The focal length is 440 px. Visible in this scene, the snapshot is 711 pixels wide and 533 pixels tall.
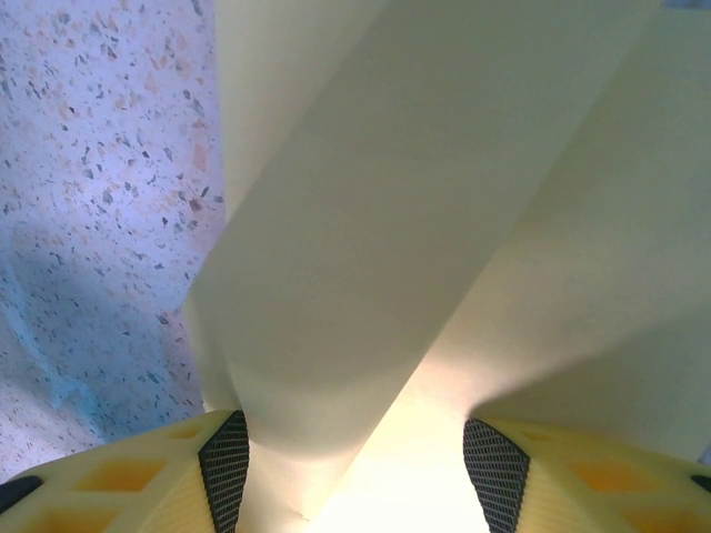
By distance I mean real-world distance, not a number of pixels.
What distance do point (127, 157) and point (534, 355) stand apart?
0.096 m

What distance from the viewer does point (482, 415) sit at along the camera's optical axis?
8.7cm

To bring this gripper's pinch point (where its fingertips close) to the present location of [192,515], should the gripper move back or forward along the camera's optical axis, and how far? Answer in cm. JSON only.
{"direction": "back", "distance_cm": 2.7}

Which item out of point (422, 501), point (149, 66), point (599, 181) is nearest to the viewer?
point (599, 181)

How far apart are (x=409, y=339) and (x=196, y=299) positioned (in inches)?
2.23

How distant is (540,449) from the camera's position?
0.229 ft

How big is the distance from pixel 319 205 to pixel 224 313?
0.039 meters

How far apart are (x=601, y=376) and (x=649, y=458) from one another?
13 millimetres

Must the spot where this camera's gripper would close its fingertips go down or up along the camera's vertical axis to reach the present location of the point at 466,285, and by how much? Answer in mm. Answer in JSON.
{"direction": "up", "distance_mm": 32}

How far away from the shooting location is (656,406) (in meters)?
0.072

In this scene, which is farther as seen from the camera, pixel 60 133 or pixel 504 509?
pixel 60 133

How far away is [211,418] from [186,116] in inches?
2.38

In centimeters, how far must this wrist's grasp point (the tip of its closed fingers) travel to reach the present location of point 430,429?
1.5

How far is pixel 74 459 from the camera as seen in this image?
68 mm

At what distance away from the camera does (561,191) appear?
0.063 meters

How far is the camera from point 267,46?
0.073 m

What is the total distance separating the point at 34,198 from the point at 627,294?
0.145 m

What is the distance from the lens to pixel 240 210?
0.090m

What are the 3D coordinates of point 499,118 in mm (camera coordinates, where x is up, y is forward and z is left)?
(22, 61, -20)

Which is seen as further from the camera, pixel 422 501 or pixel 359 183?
pixel 422 501

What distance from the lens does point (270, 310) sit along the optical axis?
9.4 centimetres

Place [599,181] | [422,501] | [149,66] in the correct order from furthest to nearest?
1. [422,501]
2. [149,66]
3. [599,181]

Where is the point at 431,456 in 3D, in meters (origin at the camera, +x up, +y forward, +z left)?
(-0.042, 0.098, -0.017)

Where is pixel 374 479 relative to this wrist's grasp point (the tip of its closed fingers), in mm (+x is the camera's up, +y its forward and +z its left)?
(-18, 17, -3)

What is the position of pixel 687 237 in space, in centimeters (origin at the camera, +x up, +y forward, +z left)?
(0.5, 6.0, -4.6)

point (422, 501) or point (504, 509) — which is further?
point (422, 501)

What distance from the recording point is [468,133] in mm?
64
